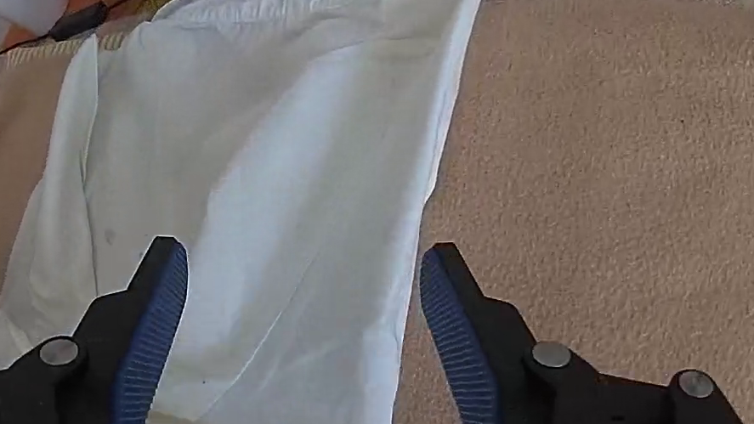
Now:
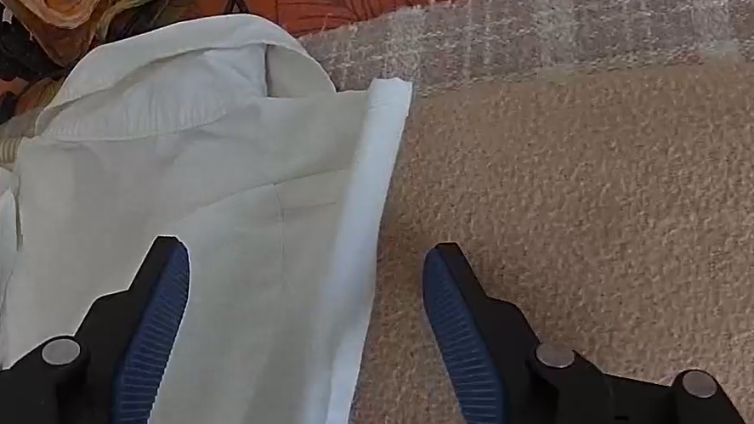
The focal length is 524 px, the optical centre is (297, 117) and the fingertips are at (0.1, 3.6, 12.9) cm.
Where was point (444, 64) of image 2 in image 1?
out of view
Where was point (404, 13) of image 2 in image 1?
out of view
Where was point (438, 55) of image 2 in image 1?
out of view
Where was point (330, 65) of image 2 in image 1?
out of view
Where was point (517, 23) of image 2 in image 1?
out of view
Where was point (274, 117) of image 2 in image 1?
[388, 3]
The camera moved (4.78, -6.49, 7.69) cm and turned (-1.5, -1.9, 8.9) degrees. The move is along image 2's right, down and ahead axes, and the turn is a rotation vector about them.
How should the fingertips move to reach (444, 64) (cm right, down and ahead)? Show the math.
Match in image 1: out of view, so can't triangulate
Depth by eye ≈ 15.0 cm
Right of the camera = (x - centre x) * depth / focal length = (444 - 297) * 15.0 / 524 = 4.2 cm
Down from the camera = (y - centre y) * depth / focal length = (64 - 117) * 15.0 / 524 = -1.5 cm
From the fingertips = (right, down, depth) - fingertips = (4.2, -1.5, 15.0) - (0.1, 3.6, 12.9) = (4.1, -5.1, 2.1) cm
Would closing now pinch that exact spot? no
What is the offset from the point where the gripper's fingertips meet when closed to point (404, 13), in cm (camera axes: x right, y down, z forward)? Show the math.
Match in image 1: out of view, so can't triangulate
Depth by eye ≈ 16.7 cm
Right of the camera = (x - centre x) * depth / focal length = (404 - 297) * 16.7 / 524 = 3.4 cm
Down from the camera = (y - centre y) * depth / focal length = (13 - 117) * 16.7 / 524 = -3.3 cm
From the fingertips = (right, down, depth) - fingertips = (3.4, -3.3, 16.7) - (0.1, 3.6, 12.9) = (3.3, -6.9, 3.8) cm
Would closing now pinch that exact spot? no
